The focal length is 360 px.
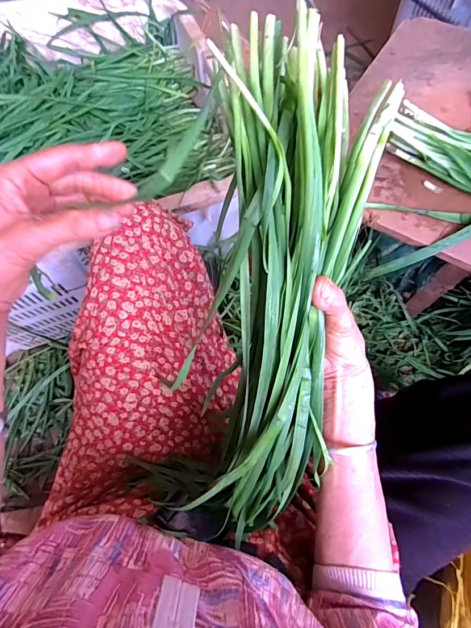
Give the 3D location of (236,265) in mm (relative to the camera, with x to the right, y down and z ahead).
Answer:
(1, -35, 261)

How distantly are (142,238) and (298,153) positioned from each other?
0.741ft

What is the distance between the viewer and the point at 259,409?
284mm

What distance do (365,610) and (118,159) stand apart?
0.396 meters

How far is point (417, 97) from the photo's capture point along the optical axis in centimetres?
57.1

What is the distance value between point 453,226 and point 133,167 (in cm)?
46.2

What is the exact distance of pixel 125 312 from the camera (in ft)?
1.344

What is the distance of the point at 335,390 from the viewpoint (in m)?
0.328

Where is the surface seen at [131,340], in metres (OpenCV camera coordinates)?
(-0.120, 0.031, 0.414)

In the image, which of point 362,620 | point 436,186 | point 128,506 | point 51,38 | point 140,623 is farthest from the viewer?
point 51,38

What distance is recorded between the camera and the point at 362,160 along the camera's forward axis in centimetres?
25.9

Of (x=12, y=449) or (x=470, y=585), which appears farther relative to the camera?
(x=12, y=449)

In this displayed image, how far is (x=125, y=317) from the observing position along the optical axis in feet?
1.349

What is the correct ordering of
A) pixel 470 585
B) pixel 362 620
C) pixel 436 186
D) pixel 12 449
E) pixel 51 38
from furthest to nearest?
pixel 12 449, pixel 51 38, pixel 436 186, pixel 470 585, pixel 362 620

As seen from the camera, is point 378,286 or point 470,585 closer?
point 470,585

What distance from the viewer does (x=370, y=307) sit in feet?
2.578

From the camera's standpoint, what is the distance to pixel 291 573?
33.6cm

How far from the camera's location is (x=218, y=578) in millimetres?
245

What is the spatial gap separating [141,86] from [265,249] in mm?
614

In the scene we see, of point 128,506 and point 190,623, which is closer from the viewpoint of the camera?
point 190,623

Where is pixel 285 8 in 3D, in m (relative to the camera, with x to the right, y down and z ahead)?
(0.180, -1.108, 1.330)

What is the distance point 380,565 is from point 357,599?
0.111 ft

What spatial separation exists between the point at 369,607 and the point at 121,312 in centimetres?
35.7
